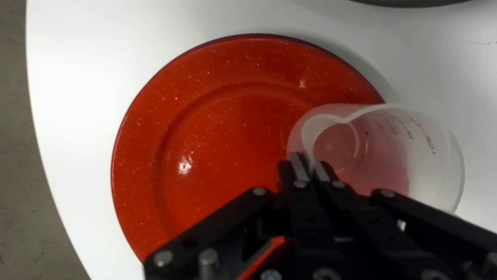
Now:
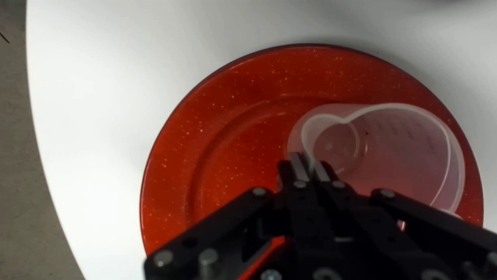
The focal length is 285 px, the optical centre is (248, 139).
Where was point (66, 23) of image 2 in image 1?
out of view
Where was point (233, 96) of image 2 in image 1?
[208, 72]
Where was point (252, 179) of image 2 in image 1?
[217, 150]
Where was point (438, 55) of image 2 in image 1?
[401, 66]
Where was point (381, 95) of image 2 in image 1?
[339, 94]
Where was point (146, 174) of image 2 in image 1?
[122, 128]
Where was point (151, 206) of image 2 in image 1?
[122, 157]
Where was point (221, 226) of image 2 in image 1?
on the gripper
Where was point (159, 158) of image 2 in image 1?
[135, 116]
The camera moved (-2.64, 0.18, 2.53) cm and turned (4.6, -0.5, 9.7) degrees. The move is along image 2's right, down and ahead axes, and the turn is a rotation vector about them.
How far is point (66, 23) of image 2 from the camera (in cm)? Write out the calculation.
Same point in image 1: out of view, so can't triangulate
Estimated depth ≈ 24.5 cm
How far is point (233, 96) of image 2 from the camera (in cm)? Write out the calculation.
Same point in image 1: (208, 72)
Lens distortion: small
Without the rotation = (208, 72) rotated by (-4.6, 0.5, -9.7) degrees = (202, 103)
Parallax in x = 202 − 233 = -31 px
Pixels from centre = 202 − 248 = -46 px
Depth = (focal length × move right − pixels from centre × move ahead) ÷ parallax = (285 × (-2.64) − (-46) × 2.53) ÷ (-31) = (-752.4 − (-116.38)) ÷ (-31) = -636.02 ÷ (-31) = 20.5 cm
